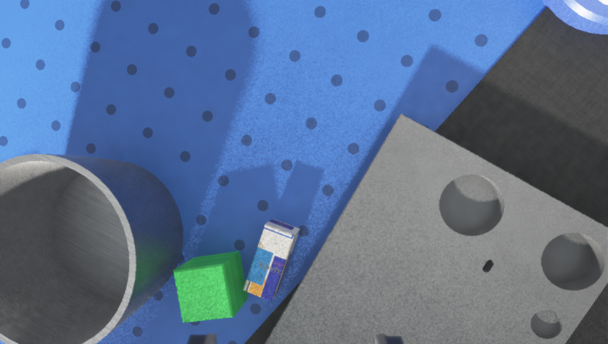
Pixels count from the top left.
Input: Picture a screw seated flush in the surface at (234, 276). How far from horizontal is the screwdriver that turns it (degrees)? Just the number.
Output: 0
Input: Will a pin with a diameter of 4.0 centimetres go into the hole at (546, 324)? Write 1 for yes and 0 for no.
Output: 0
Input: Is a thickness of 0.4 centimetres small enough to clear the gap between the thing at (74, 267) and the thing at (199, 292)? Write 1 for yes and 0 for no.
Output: 1
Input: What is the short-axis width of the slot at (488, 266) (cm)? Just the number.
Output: 0.5
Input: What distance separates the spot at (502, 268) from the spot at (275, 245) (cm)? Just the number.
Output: 14.8
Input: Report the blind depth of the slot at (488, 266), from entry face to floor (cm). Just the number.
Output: 0.7
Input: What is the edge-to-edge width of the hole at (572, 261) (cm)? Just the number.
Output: 3.6
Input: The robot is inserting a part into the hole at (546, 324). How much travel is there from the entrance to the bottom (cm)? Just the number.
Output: 0.5
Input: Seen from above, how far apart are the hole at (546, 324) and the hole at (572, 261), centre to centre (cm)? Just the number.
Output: 4.3
